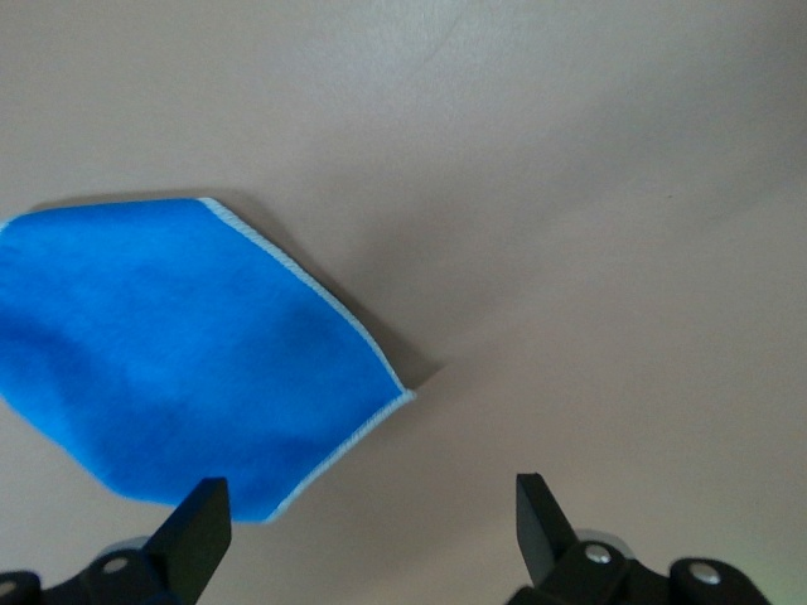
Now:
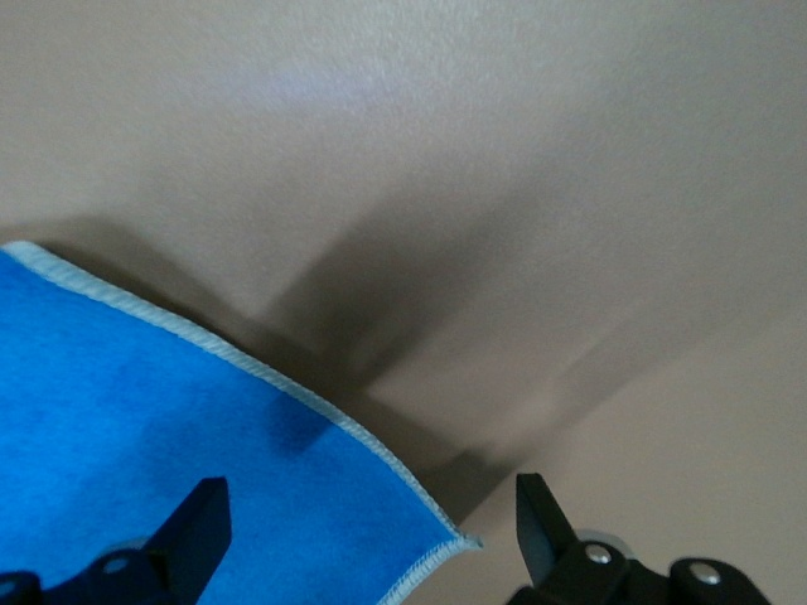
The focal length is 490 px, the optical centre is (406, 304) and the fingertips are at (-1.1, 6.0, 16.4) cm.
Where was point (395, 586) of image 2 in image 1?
[364, 424]
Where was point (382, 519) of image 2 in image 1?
[362, 382]
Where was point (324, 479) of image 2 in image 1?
[334, 353]
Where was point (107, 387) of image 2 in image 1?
[229, 279]
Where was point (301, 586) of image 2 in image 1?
[311, 418]
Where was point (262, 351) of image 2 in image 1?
[315, 274]
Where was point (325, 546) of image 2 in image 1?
[328, 394]
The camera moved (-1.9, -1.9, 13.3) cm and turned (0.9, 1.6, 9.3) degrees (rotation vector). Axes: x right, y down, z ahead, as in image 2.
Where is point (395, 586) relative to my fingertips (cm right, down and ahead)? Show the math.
In image 1: (364, 424)
Lens distortion: small
Without the rotation = (364, 424) rotated by (-0.9, -1.6, -9.3) degrees = (371, 439)
Parallax in y = 439 - 586 = -147 px
Pixels from centre = 439 - 304 = 135 px
Depth = (focal length * move down - pixels from centre * move ahead) / parallax = (490 * (-1.9) - 135 * 13.3) / (-147) = (-931 - 1795.5) / (-147) = -2726.5 / (-147) = 18.5 cm
Right of the camera = (x - centre x) * depth / focal length = (395 - 406) * 18.5 / 490 = -0.4 cm
Down from the camera = (y - centre y) * depth / focal length = (586 - 304) * 18.5 / 490 = 10.6 cm
Offset = (right, down, depth) - fingertips = (-0.4, 10.6, 18.5) - (-1.1, 6.0, 16.4) = (0.7, 4.6, 2.1) cm
Would the fingertips close on that exact spot? no
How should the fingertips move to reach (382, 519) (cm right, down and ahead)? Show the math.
In image 1: (362, 382)
Lens distortion: small
Without the rotation = (362, 382) rotated by (-0.9, -1.6, -9.3) degrees = (362, 397)
Parallax in y = 397 - 519 = -122 px
Pixels from centre = 397 - 304 = 93 px
Depth = (focal length * move down - pixels from centre * move ahead) / parallax = (490 * (-1.9) - 93 * 13.3) / (-122) = (-931 - 1236.9) / (-122) = -2167.9 / (-122) = 17.8 cm
Right of the camera = (x - centre x) * depth / focal length = (382 - 406) * 17.8 / 490 = -0.9 cm
Down from the camera = (y - centre y) * depth / focal length = (519 - 304) * 17.8 / 490 = 7.8 cm
Offset = (right, down, depth) - fingertips = (-0.9, 7.8, 17.8) - (-1.1, 6.0, 16.4) = (0.2, 1.8, 1.4) cm
Would the fingertips close on that exact spot? no
